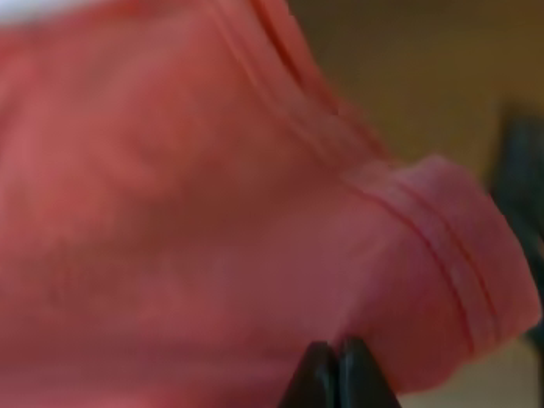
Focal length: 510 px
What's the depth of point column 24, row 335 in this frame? 14.3 inches, roughly.
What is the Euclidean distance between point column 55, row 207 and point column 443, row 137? Roughly 11.7 inches in a straight line.
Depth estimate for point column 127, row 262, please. It's 14.7 inches away.
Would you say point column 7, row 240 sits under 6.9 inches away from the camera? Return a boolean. False
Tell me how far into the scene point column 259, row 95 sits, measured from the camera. Its depth is about 15.8 inches.
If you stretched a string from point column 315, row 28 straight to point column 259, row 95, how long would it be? Best guess: 3.2 inches.
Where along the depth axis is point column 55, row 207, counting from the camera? The depth is 15.5 inches.
